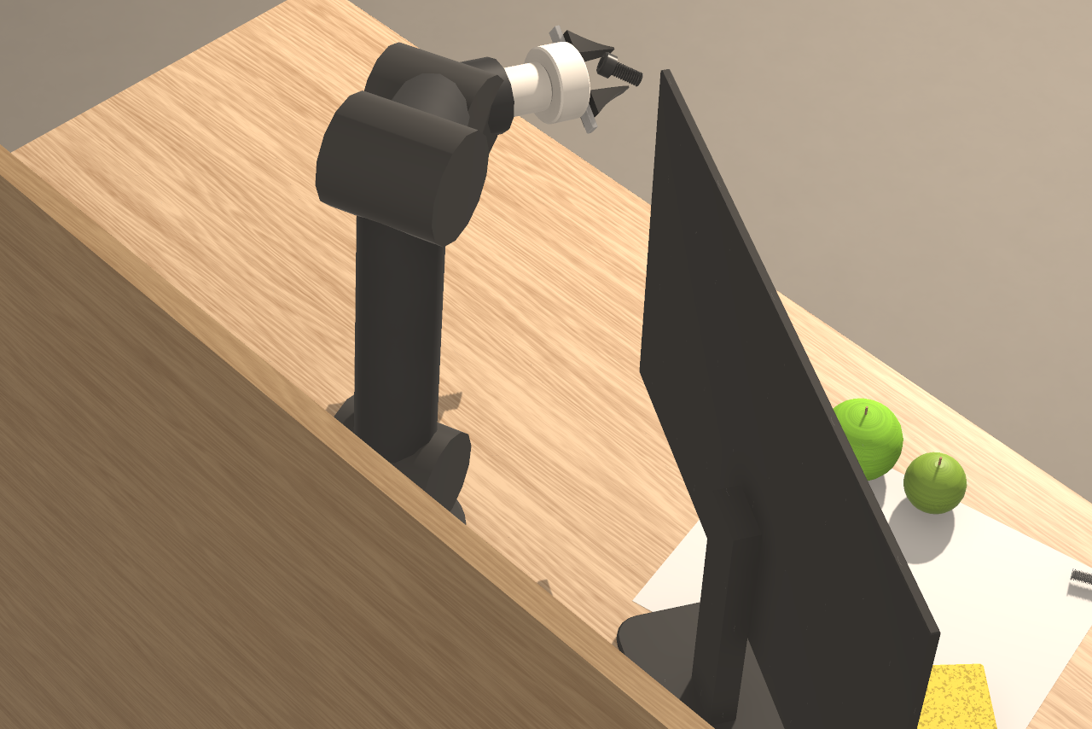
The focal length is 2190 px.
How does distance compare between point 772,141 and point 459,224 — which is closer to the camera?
point 459,224

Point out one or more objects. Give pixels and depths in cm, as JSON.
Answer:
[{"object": "bolt", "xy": [618, 69], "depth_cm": 226.2}]

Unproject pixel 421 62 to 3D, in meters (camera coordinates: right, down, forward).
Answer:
(-0.121, -0.294, 2.139)

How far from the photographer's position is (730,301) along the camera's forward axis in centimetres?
177.9

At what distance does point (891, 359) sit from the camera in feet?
10.71

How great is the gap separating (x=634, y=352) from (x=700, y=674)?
1.472 ft

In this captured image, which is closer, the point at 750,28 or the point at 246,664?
the point at 246,664

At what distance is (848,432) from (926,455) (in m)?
0.08

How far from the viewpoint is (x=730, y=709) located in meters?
1.99

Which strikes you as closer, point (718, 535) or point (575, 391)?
point (718, 535)

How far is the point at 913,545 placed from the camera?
2.16 m

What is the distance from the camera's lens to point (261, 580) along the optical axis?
167.8cm

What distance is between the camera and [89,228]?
5.245 ft

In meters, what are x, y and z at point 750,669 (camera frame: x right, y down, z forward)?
(0.190, 0.284, 2.042)

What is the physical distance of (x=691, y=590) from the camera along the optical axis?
6.945ft

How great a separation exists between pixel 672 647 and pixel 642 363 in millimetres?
273

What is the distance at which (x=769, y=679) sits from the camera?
187.2 cm

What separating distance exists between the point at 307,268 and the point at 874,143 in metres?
1.45
